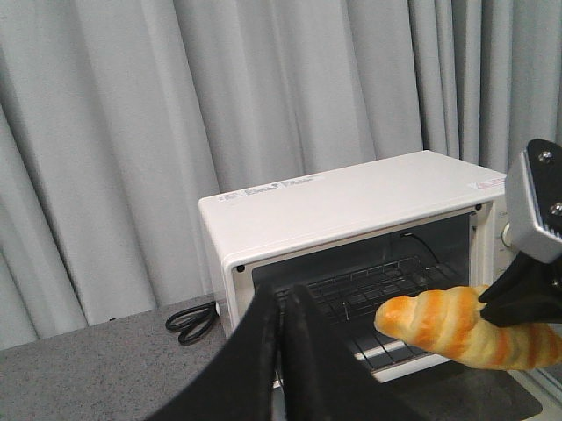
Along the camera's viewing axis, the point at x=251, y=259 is 395 mm out.
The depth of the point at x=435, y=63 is 758 mm.
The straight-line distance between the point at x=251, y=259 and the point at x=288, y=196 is 155 mm.
